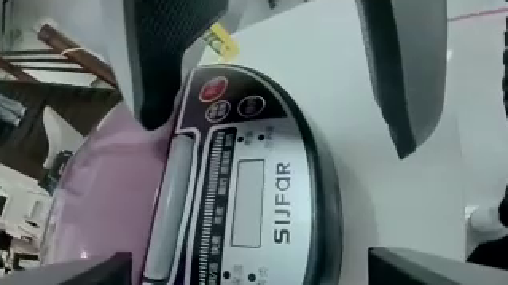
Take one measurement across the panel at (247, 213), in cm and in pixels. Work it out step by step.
Real size: about 3.8 cm
Opposite edges: (245, 245), (251, 160)
Apparent size = sqrt((251 - 245)^2 + (245 - 160)^2) = 85 px
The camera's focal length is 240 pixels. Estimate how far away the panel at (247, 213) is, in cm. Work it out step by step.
Depth = focal length * real size / apparent size = 240 * 3.8 / 85 = 10.7 cm
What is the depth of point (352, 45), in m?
0.379
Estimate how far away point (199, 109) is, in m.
0.143
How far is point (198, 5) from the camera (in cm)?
12.8
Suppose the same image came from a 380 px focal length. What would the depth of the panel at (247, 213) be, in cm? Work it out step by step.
Depth = focal length * real size / apparent size = 380 * 3.8 / 85 = 17.0 cm
